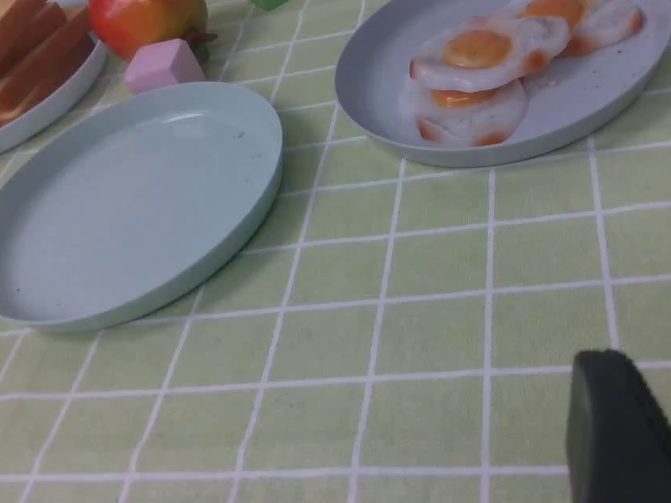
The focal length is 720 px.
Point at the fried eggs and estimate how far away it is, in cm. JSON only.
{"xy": [484, 59], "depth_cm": 38.3}
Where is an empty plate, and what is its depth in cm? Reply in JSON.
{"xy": [123, 210], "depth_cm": 41.8}
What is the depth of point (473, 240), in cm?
32.7
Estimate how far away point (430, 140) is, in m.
0.379
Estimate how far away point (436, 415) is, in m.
0.270
